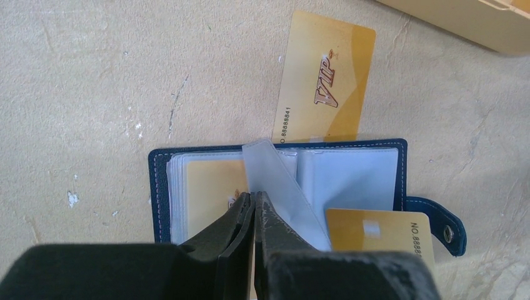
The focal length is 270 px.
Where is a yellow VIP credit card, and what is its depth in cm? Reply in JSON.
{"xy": [330, 46], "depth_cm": 16.0}
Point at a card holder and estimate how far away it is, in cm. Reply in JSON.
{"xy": [447, 228], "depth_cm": 15.4}
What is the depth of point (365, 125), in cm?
17.1
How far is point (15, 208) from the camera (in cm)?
14.1
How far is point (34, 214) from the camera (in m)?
0.143
